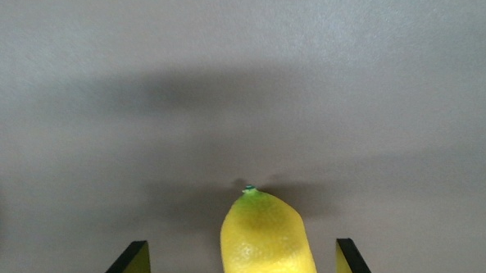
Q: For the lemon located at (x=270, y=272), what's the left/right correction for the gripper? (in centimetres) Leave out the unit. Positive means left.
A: -1.5
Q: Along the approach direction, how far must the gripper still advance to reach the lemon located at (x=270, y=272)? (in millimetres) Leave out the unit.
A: 18
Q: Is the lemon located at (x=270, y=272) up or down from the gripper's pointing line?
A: down
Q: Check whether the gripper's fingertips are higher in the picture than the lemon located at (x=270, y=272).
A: yes
